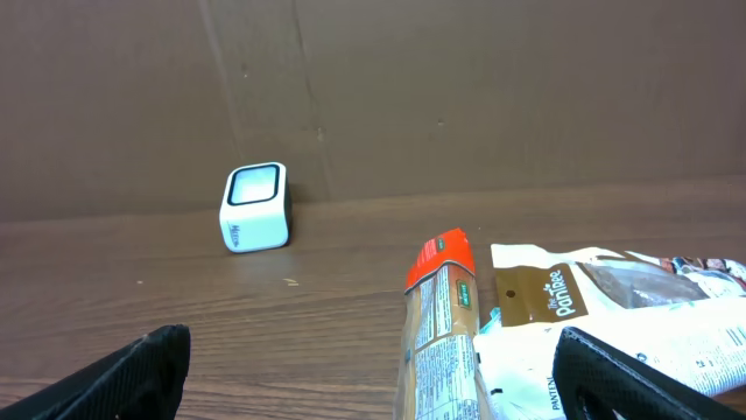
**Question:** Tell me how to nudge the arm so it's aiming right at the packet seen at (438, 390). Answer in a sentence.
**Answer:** Along its own axes, the gripper should go toward the packet seen at (438, 390) by 4.0 centimeters to the right and 11.9 centimeters down.

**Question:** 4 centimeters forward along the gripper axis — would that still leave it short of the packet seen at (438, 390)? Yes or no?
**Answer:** Yes

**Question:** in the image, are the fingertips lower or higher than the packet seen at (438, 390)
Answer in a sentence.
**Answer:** The fingertips are higher in the image.

